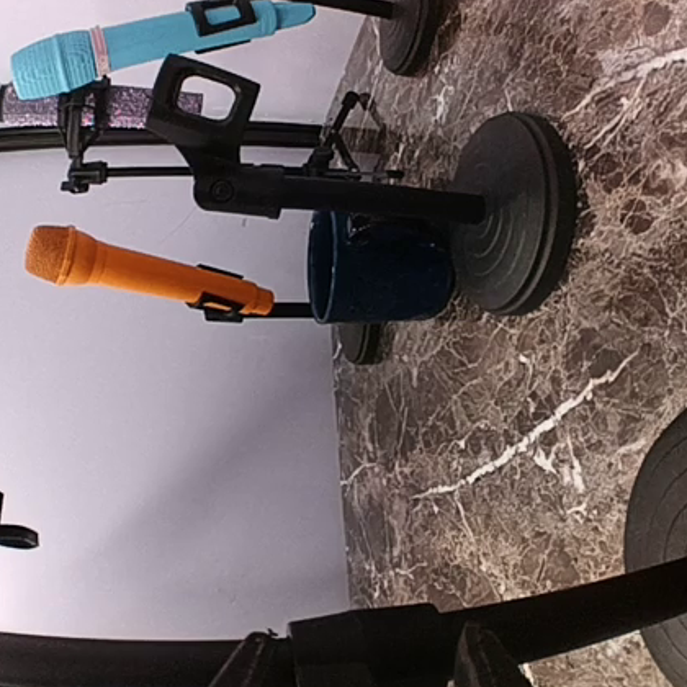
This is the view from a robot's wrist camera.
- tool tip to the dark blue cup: 27.7 centimetres
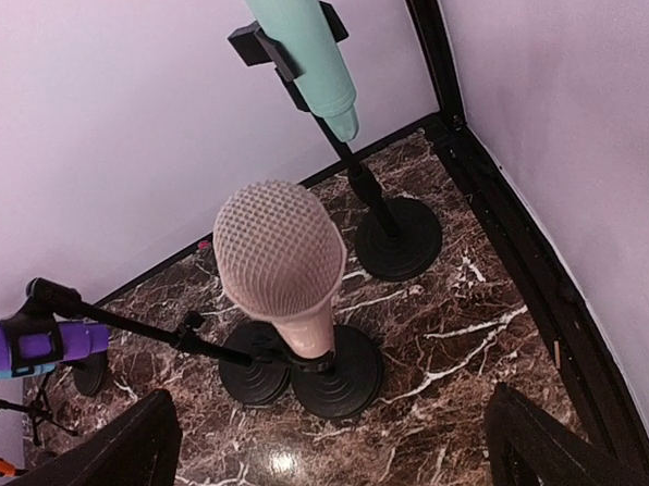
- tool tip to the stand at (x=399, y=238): 35.9 centimetres
